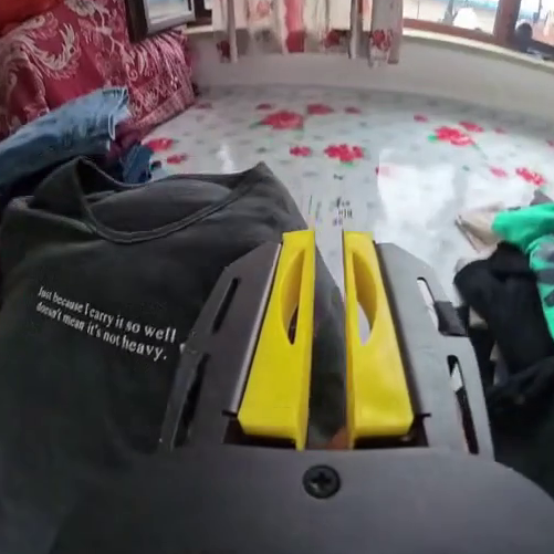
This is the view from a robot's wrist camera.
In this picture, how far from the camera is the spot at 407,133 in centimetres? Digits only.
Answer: 101.9
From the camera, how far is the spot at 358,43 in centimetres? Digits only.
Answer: 106.8
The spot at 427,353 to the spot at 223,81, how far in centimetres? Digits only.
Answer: 167.5
